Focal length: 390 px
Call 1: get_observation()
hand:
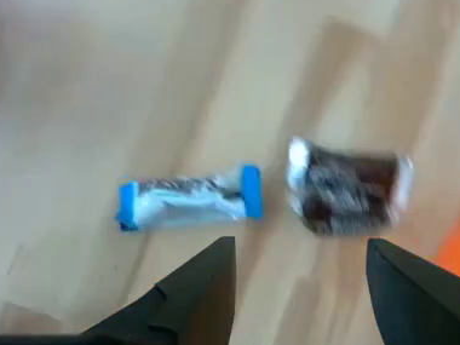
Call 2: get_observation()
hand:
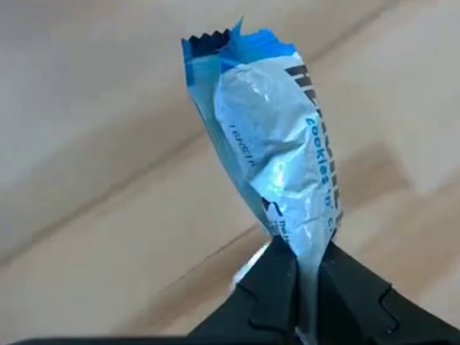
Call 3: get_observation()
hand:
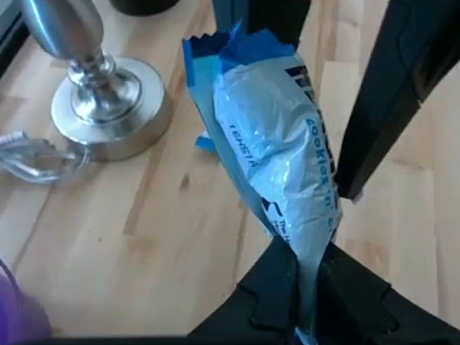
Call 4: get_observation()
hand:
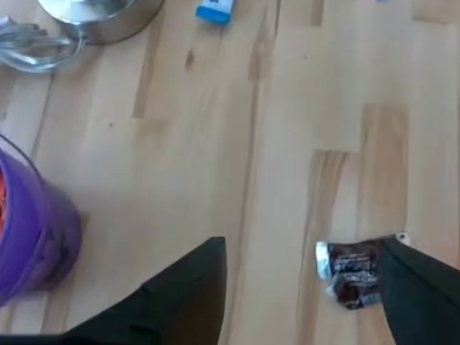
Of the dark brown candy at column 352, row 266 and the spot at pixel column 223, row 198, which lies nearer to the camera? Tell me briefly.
Looks like the dark brown candy at column 352, row 266.
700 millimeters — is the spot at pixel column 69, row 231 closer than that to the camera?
yes
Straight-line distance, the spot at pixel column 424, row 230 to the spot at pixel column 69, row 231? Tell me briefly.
302 millimeters or so.
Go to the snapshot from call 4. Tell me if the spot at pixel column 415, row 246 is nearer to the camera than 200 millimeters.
no
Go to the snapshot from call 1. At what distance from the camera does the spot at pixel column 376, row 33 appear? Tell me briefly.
253 millimeters from the camera.
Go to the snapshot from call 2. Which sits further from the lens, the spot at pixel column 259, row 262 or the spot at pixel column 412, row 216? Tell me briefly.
Farther: the spot at pixel column 412, row 216
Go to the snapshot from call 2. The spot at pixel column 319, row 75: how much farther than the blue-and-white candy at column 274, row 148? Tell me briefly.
About 119 millimeters further away.
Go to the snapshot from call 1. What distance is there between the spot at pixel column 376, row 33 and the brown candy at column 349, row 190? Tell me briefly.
107 millimeters or so.
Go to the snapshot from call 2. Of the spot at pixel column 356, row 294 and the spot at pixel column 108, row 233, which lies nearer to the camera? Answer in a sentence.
The spot at pixel column 356, row 294 is closest.
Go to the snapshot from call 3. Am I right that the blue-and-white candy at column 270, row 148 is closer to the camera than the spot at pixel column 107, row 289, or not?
yes
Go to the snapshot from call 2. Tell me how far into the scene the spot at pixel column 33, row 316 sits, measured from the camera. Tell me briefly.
Close to 191 millimeters.
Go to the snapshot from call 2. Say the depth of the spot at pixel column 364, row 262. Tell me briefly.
Around 205 millimeters.
